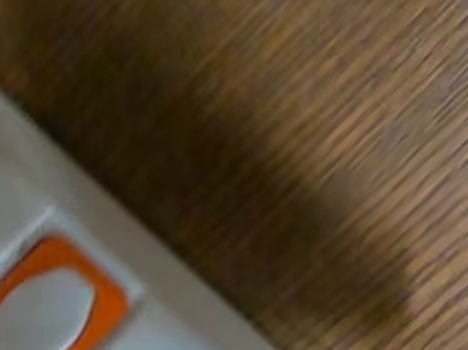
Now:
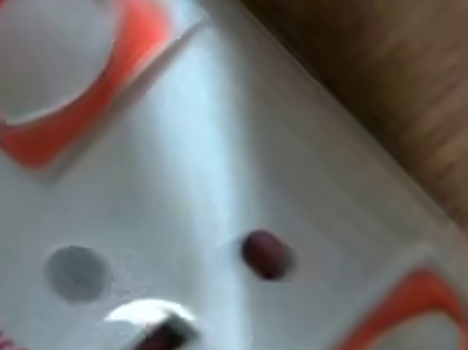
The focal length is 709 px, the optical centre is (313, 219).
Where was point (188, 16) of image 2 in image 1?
[141, 297]
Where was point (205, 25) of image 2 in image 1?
[153, 302]
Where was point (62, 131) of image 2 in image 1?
out of view
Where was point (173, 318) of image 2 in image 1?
out of view
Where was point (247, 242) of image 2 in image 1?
out of view
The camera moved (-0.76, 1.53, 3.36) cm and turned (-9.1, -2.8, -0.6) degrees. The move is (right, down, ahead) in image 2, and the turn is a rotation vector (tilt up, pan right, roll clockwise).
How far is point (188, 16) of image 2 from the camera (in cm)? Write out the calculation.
Match in image 1: (141, 297)
Lens distortion: small
Without the rotation = (141, 297) rotated by (9.1, 2.8, 0.6) degrees = (178, 182)
Shift in y = 182 - 16 = 166 px
Pixels from centre = 182 - 219 = -37 px
Depth = (focal length * move down - pixels from centre * move ahead) / shift = (709 * 1.53 - (-37) * 3.36) / 166 = (1084.77 - (-124.32)) / 166 = 1209.09 / 166 = 7.3 cm
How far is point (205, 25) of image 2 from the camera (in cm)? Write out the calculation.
Match in image 1: (153, 302)
Lens distortion: small
Without the rotation = (153, 302) rotated by (9.1, 2.8, 0.6) degrees = (190, 187)
Shift in y = 187 - 25 = 162 px
Pixels from centre = 187 - 219 = -32 px
Depth = (focal length * move down - pixels from centre * move ahead) / shift = (709 * 1.53 - (-32) * 3.36) / 162 = (1084.77 - (-107.52)) / 162 = 1192.29 / 162 = 7.4 cm
